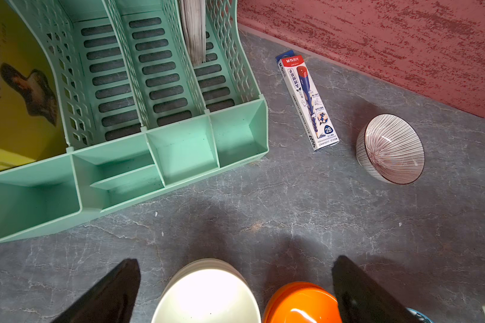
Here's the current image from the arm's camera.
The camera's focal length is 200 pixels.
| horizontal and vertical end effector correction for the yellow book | Left: 8.5 inches / up: 0.8 inches. |
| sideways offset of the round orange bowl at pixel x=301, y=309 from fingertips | Right: 3.5 inches. |
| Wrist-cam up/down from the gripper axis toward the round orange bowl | Down. |
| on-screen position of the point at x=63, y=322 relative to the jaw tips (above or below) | Below. |
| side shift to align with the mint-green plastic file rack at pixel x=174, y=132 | Left: 3.2 inches. |
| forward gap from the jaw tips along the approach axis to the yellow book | 4.6 inches. |
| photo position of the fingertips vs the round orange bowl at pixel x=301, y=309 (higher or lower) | Higher. |
